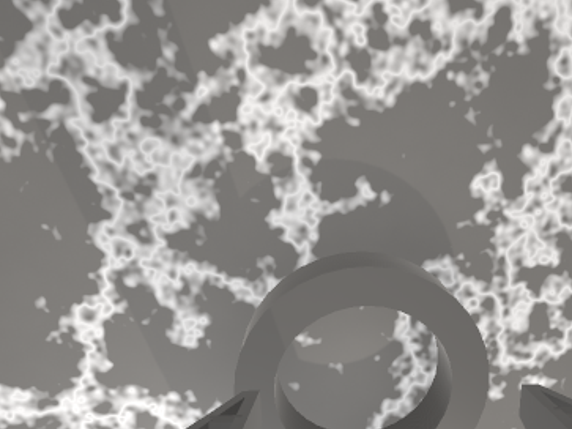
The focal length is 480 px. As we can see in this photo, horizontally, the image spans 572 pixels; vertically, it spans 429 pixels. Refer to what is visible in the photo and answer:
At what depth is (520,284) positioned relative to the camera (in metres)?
0.209

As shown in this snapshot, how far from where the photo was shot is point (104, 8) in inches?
7.79

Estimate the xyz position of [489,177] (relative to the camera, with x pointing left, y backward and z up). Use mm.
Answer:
(-88, -202, 16)

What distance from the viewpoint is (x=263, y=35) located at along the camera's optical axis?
197 mm

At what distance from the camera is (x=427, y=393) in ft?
0.719

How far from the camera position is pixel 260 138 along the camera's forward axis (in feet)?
0.667

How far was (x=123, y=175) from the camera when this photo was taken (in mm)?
208

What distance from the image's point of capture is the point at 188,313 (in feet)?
0.714

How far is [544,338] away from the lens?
21.3 cm

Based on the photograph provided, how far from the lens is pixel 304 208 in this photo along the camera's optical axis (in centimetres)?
20.7
